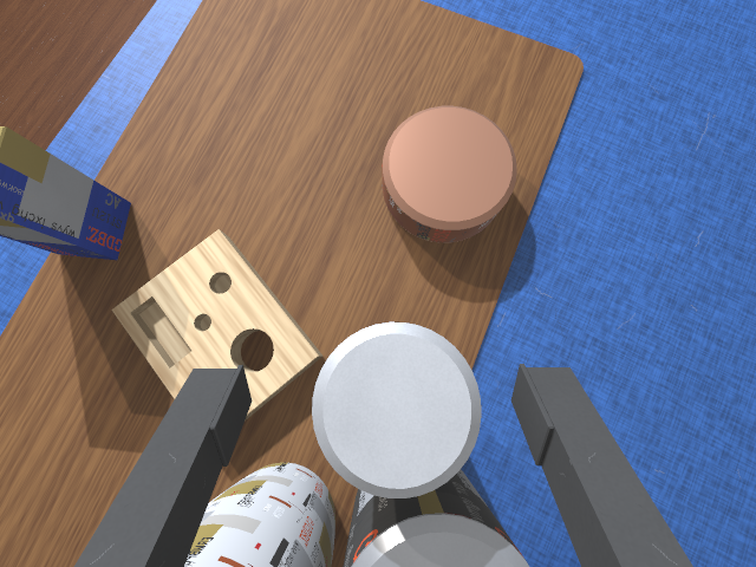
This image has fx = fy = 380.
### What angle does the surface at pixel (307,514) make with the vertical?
2 deg

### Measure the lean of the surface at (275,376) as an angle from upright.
90 deg

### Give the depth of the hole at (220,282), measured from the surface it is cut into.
0.3 inches

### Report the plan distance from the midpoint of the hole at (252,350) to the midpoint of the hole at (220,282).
1.9 inches

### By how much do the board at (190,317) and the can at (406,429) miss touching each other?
0.7 inches

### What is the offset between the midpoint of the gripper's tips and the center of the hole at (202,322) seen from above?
4.5 inches

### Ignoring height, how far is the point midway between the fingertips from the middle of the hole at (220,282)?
4.5 inches

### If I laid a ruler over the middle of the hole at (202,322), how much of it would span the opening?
0.4 inches

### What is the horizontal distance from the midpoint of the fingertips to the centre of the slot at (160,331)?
5.4 inches

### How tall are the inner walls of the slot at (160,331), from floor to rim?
0.4 inches

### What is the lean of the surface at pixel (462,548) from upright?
90 deg

